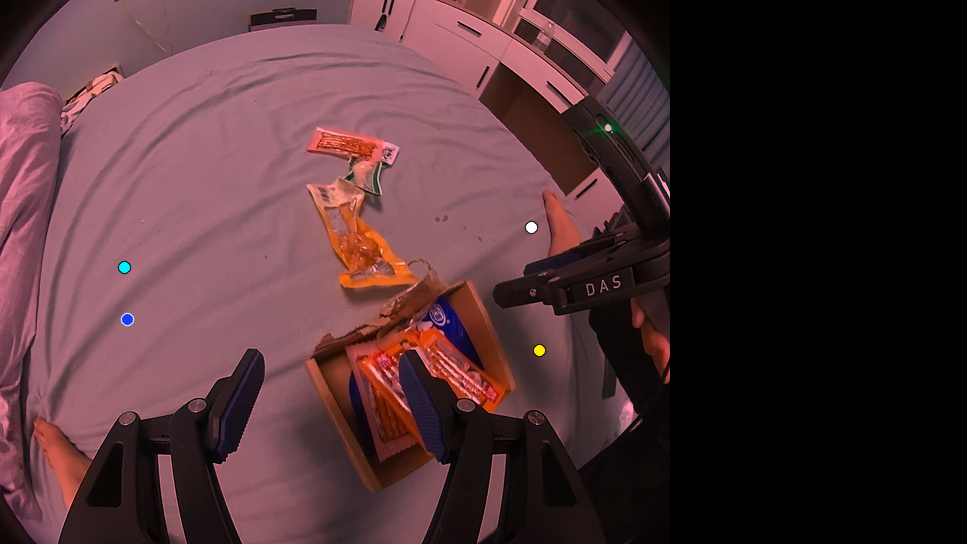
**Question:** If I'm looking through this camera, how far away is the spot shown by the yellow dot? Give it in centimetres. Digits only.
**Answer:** 30.8

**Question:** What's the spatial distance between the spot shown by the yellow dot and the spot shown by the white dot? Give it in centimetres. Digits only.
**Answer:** 22.6

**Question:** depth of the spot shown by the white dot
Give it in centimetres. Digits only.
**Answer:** 37.0

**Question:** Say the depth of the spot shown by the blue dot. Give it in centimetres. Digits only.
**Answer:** 24.0

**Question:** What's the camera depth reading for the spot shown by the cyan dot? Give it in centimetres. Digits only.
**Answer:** 25.4

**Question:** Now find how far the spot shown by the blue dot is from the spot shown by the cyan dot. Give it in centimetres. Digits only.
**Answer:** 7.0

